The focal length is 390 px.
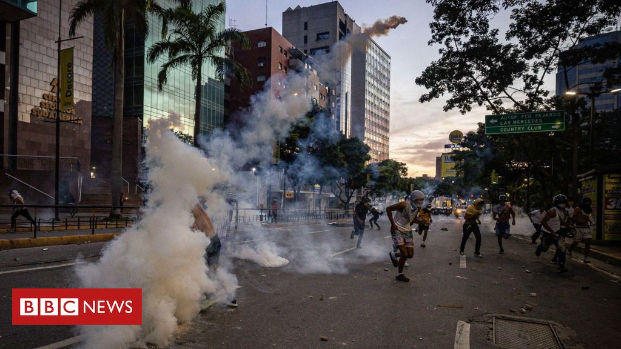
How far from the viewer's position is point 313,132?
3559 centimetres

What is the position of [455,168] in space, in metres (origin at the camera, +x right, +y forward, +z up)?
(15.01, 40.09, 0.66)

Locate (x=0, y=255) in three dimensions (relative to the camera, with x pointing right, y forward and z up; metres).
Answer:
(-7.40, 9.27, -1.93)

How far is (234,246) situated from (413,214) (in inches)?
202

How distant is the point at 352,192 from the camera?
49.4 metres

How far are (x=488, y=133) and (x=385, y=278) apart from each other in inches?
549

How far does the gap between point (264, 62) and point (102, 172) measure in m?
32.8

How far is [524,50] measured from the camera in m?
17.4

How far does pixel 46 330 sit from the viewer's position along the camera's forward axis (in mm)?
4184

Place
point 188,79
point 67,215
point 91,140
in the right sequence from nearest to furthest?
point 67,215, point 91,140, point 188,79

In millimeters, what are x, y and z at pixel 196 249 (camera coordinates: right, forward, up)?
(-1384, 4723, -919)

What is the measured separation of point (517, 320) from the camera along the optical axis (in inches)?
202

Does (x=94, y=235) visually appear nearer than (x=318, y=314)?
No

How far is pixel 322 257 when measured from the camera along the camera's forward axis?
1009cm

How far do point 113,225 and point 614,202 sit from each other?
775 inches

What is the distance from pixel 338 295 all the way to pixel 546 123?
15.9m

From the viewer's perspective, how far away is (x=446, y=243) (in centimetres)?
1505

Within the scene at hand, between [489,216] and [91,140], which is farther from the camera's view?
[489,216]

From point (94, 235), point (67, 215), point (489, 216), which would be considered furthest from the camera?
point (489, 216)

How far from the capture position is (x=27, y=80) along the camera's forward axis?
26.3m

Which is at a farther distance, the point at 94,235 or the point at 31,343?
the point at 94,235

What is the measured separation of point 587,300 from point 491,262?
3905 mm

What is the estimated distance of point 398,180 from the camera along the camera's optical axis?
5578 centimetres
